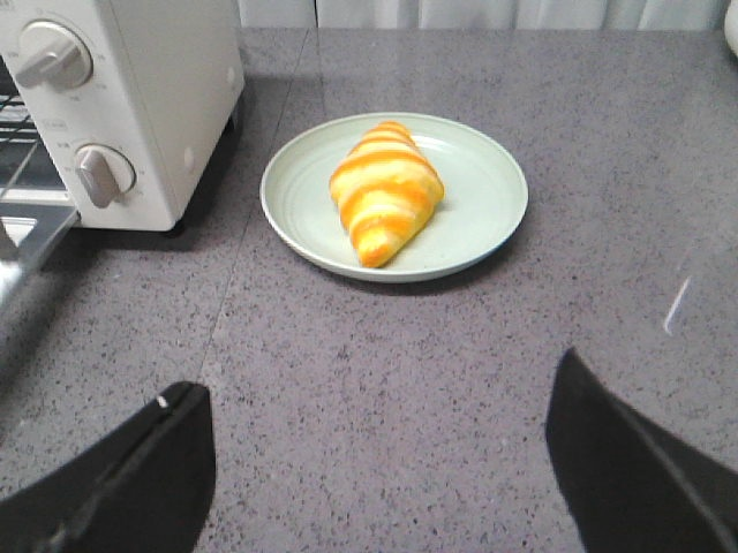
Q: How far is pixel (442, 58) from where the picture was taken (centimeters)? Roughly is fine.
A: about 63 cm
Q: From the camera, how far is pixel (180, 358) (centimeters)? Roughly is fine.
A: about 35 cm
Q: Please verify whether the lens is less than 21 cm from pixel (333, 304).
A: no
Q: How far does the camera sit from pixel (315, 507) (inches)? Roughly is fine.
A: about 11 in
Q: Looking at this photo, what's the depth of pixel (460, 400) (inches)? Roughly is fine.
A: about 13 in
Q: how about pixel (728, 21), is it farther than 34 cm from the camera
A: yes
